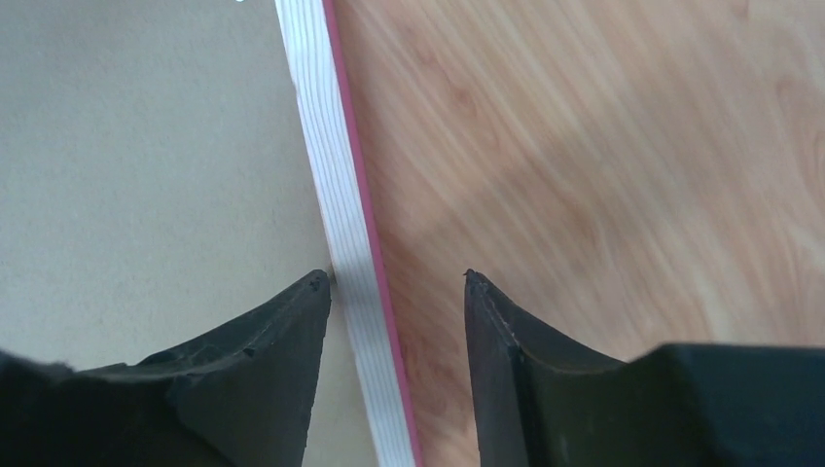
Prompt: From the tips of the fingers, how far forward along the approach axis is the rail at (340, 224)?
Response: around 0.020 m

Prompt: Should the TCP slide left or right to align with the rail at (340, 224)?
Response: left

